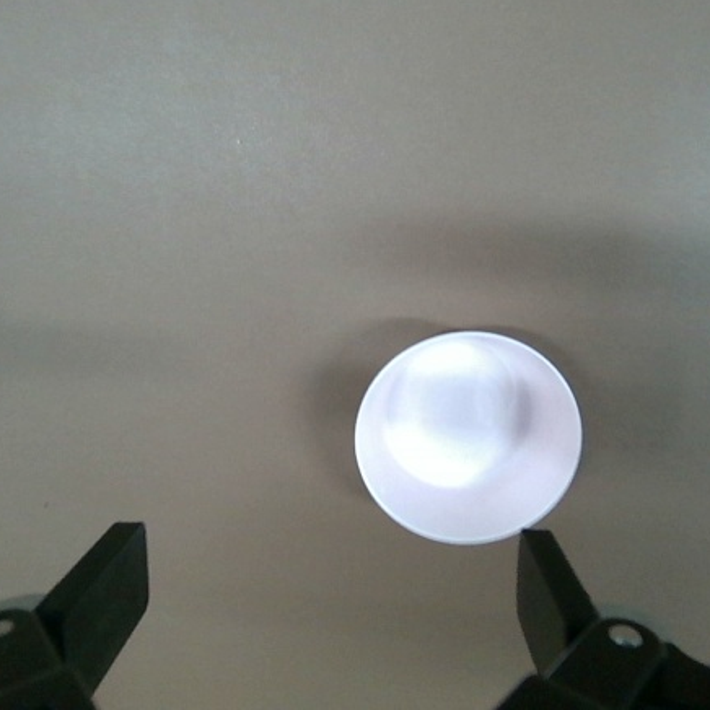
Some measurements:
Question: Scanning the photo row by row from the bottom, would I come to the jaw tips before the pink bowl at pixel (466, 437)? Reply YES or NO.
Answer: YES

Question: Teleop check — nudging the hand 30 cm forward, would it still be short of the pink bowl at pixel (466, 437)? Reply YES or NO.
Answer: NO

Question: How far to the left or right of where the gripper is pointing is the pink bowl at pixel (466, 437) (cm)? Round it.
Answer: 6 cm to the right

